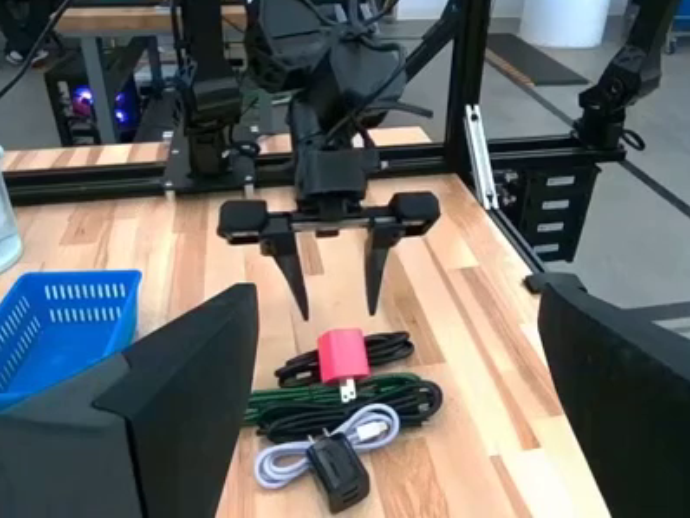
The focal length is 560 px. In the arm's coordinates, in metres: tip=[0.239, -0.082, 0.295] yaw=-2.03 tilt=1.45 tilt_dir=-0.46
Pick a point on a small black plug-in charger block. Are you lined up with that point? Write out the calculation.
Small black plug-in charger block: pixel (340, 472)
Spot straight below the gripper: below the image
Error right in the image ≈ -0.011 m
Error up in the image ≈ 0.173 m
Image right, in the arm's axes = (cos(yaw), sin(yaw)) = (cos(-2.03), sin(-2.03)) = (-0.443, -0.896)
Image up, in the arm's axes = (-sin(yaw), cos(yaw)) = (0.896, -0.443)
Move = error right × image right + error up × image up = -0.011 × (-0.443, -0.896) + 0.173 × (0.896, -0.443) = (0.160, -0.067) m
Target = tip + move = (0.239, -0.082) + (0.160, -0.067) = (0.399, -0.149) m
Length of the move = √(0.160² + (-0.067)²) = 0.173 m
Lined up (within 0.02 m)? 0.173 ≥ 0.02, so no
